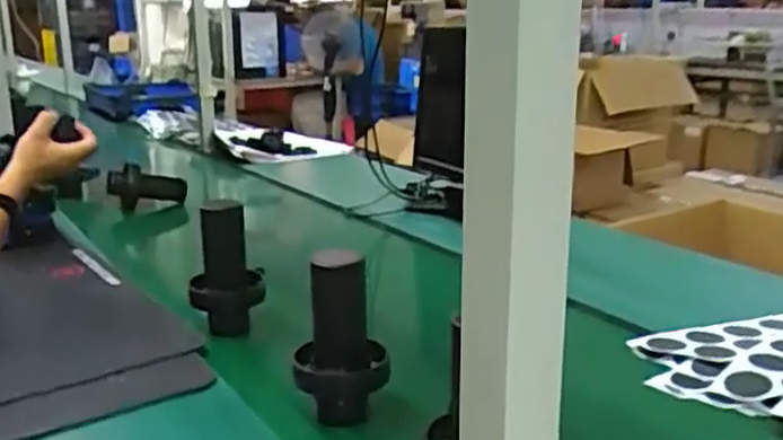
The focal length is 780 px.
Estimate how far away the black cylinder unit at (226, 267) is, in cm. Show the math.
Edges: (239, 202), (220, 336)
True size ≈ 17.5 cm
Apparent size = √((239 - 220)² + (336 - 202)²) = 135 px
Depth = focal length × true size / apparent size = 780 × 17.5 / 135 = 101.1 cm
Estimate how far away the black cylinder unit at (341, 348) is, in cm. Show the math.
Edges: (313, 253), (355, 425)
True size ≈ 18.0 cm
Apparent size = √((355 - 313)² + (425 - 253)²) = 177 px
Depth = focal length × true size / apparent size = 780 × 18.0 / 177 = 79.3 cm
